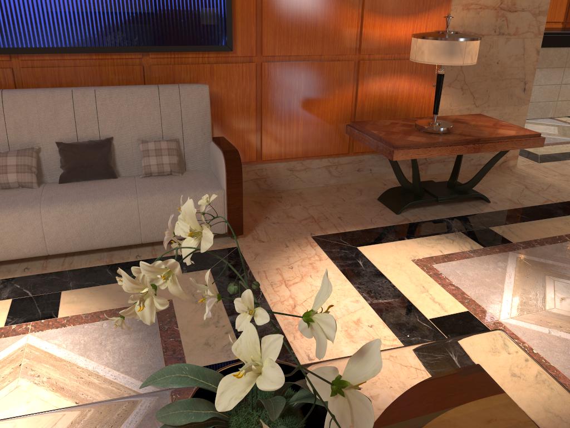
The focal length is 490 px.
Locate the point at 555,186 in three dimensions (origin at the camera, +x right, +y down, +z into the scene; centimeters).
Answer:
(237, -6, 431)

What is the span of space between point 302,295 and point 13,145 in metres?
1.96

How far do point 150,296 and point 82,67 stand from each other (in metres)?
2.76

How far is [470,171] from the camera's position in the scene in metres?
4.64

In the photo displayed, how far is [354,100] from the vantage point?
4.00 meters

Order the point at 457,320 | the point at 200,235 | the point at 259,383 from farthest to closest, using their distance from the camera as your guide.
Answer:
the point at 457,320 → the point at 200,235 → the point at 259,383

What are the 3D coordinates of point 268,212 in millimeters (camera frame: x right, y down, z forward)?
(-122, 137, 3673)

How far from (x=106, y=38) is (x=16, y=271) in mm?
1535

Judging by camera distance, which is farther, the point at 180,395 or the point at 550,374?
the point at 550,374

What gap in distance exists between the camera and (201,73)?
351cm

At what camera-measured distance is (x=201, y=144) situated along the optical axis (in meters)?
3.36

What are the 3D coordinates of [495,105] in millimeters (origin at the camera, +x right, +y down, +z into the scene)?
(1926, -809, 4509)

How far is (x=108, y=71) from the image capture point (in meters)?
3.30

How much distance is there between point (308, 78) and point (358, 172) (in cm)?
98

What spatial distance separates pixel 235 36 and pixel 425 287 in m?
2.13

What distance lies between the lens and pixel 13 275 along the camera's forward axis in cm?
279

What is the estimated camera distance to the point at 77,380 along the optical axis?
6.71 feet

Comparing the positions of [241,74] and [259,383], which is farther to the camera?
[241,74]

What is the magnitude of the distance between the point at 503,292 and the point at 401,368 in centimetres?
156

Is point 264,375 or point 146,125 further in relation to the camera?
point 146,125

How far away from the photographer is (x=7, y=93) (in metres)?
2.95

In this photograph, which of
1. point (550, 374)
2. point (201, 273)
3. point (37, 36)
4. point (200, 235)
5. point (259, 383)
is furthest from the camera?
point (37, 36)

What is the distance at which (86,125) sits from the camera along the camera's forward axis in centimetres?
310
